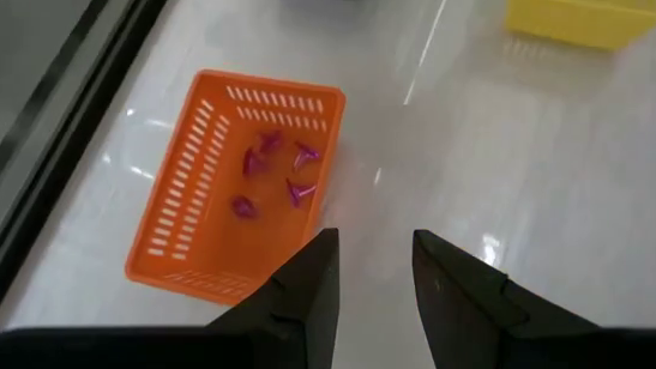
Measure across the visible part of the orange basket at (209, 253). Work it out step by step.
Real span ≈ 15.0 cm
Edges: (203, 297), (275, 81)
Span in pixels = √((275 − 203)² + (297 − 81)²) = 228 px
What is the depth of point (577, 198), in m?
0.28
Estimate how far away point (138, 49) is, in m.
0.37
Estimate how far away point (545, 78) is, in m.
0.31
